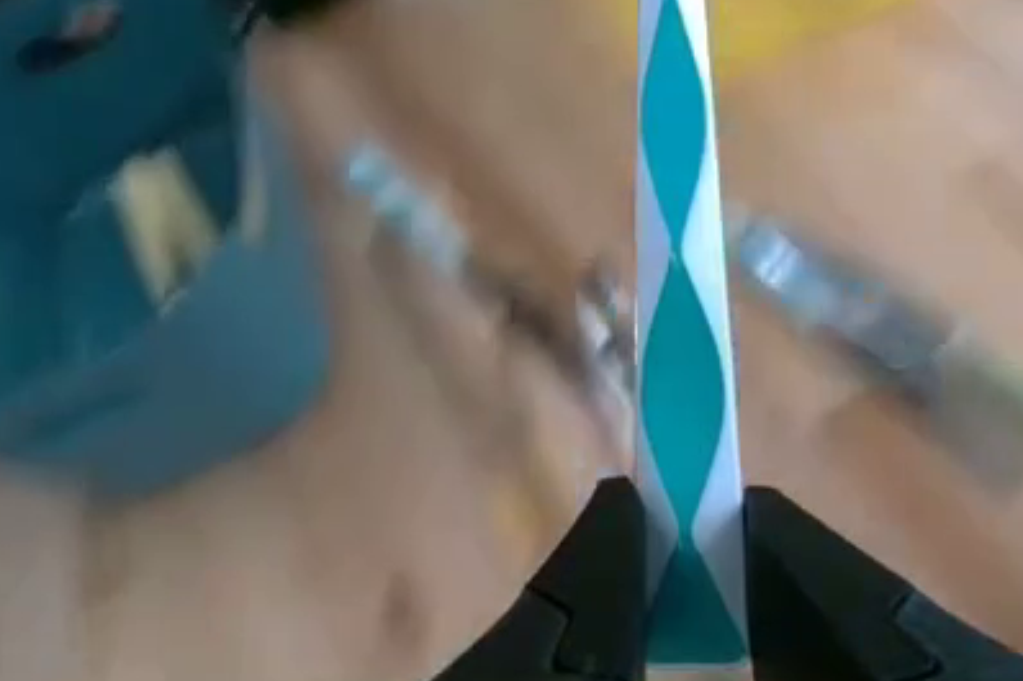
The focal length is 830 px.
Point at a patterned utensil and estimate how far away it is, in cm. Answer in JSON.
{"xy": [669, 584], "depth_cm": 9.6}
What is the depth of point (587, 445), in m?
0.39
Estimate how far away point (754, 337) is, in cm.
39.3
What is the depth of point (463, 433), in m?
0.40
